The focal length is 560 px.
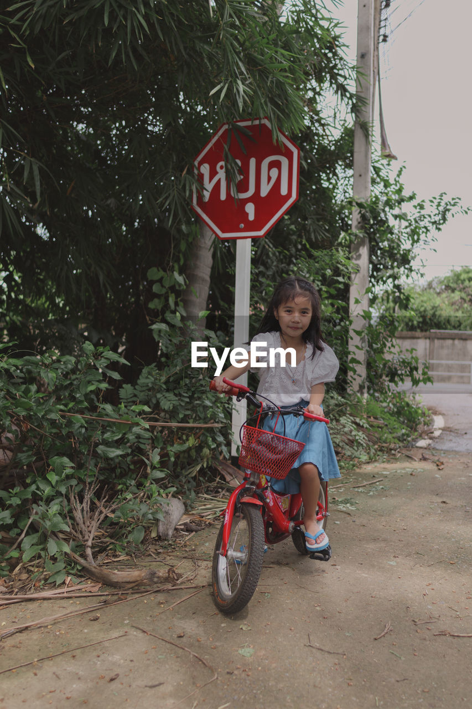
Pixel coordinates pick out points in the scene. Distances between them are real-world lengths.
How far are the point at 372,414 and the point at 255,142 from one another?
3597 millimetres

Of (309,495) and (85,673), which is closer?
(85,673)

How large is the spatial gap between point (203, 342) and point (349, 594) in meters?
1.91

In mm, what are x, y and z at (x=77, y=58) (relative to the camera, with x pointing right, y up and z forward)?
(-898, 1677, 3195)

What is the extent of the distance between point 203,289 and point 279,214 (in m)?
1.17

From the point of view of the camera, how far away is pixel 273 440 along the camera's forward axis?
7.90ft

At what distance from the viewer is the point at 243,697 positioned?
1.87 meters

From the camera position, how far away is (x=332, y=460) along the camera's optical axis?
2.88 m

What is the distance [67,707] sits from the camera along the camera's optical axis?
1803 mm

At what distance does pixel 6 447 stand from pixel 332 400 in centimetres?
350

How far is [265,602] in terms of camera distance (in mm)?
2555

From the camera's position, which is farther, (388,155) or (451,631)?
(388,155)

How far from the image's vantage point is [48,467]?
9.88ft

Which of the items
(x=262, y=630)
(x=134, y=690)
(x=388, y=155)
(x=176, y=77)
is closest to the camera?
(x=134, y=690)

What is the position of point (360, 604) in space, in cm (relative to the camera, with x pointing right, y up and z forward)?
(57, -114, 257)

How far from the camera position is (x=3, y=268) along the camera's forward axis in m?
4.11

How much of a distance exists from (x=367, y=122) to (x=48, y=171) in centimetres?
428

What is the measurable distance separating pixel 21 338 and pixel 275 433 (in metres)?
2.59

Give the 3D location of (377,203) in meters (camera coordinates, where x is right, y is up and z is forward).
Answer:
(1.65, 1.76, 6.57)

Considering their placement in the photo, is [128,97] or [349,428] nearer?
[128,97]

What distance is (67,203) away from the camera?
12.7 feet

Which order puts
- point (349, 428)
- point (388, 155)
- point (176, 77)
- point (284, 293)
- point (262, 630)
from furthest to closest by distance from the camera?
point (388, 155)
point (349, 428)
point (176, 77)
point (284, 293)
point (262, 630)

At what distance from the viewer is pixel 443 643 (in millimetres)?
2252
